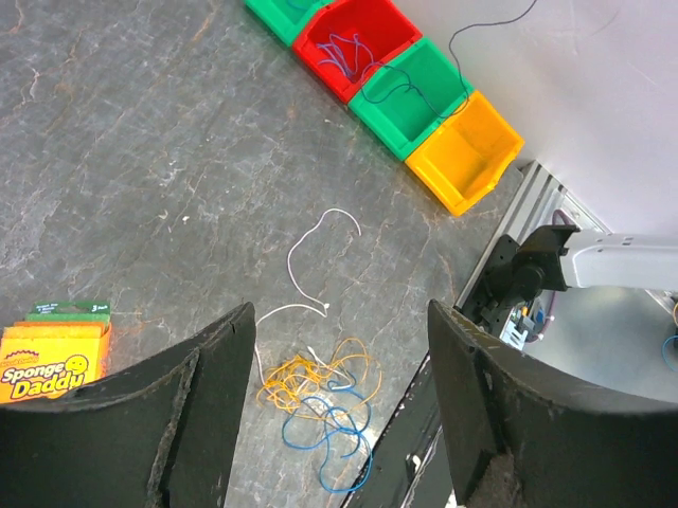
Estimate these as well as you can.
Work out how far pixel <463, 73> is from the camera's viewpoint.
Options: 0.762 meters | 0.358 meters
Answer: 0.762 meters
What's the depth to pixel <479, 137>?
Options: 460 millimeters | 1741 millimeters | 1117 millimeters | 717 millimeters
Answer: 717 millimeters
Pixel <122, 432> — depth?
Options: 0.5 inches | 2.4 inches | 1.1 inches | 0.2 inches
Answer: 2.4 inches
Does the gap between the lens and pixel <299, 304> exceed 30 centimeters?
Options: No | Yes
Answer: Yes
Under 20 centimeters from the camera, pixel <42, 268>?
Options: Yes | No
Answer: No
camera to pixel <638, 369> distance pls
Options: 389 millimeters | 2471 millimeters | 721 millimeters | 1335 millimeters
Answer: 721 millimeters
